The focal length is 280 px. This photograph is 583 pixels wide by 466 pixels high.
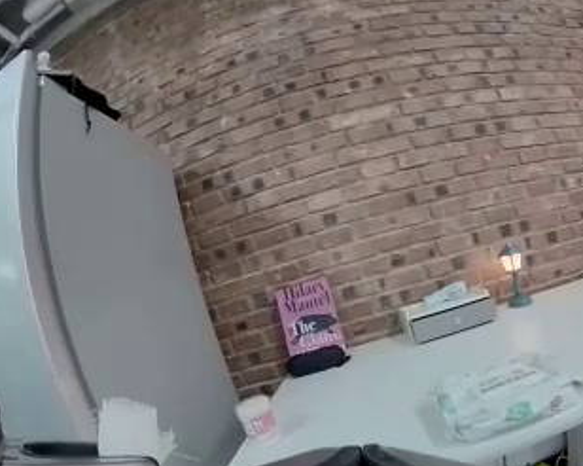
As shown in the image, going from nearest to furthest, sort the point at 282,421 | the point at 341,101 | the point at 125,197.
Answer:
the point at 282,421, the point at 125,197, the point at 341,101

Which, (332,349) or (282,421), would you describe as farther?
(332,349)

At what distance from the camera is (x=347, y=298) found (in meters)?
0.841

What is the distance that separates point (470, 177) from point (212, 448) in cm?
106.9

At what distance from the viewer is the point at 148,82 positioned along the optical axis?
1094 millimetres

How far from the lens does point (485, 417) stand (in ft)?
0.713

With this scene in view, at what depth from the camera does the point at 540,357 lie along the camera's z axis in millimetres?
275

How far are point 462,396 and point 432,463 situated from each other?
292 mm

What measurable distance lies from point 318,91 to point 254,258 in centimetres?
57.7

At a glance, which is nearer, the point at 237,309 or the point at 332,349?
the point at 332,349

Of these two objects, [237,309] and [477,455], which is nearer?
[477,455]

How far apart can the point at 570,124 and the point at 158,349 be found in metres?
1.471

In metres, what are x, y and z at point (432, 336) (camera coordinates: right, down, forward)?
(0.347, 0.248, 0.618)

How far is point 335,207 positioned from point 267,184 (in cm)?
22.6

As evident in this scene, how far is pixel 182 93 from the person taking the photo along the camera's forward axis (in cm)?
105.0

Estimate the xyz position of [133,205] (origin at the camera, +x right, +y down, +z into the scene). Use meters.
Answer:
(-0.372, -0.075, 0.682)

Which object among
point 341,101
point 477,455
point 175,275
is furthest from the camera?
point 341,101

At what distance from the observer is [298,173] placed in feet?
3.020

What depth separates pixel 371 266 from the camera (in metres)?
0.839

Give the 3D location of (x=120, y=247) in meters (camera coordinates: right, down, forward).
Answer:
(-0.357, 0.016, 0.588)

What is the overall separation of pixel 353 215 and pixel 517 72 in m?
0.827

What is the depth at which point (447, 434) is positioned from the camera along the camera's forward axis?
10.21 inches

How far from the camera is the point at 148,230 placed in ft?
2.341
